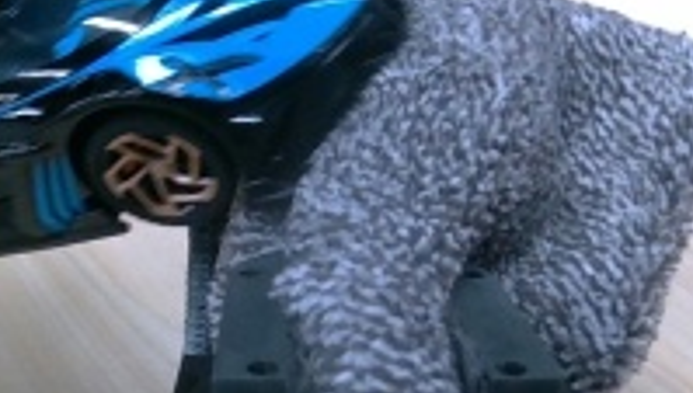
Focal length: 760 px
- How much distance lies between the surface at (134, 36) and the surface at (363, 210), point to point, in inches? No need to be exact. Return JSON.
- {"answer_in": 2}
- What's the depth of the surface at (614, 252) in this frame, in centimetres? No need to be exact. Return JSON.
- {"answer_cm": 11}
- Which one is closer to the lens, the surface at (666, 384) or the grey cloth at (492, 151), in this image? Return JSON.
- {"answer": "grey cloth at (492, 151)"}
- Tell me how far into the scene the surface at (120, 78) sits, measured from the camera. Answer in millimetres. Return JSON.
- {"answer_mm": 104}
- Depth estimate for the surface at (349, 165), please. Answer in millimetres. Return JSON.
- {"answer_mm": 98}
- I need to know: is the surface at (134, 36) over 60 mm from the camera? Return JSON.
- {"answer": true}
